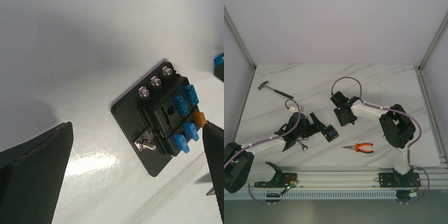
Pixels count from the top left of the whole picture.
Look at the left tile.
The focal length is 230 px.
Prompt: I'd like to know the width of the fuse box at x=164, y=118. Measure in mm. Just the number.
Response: 70

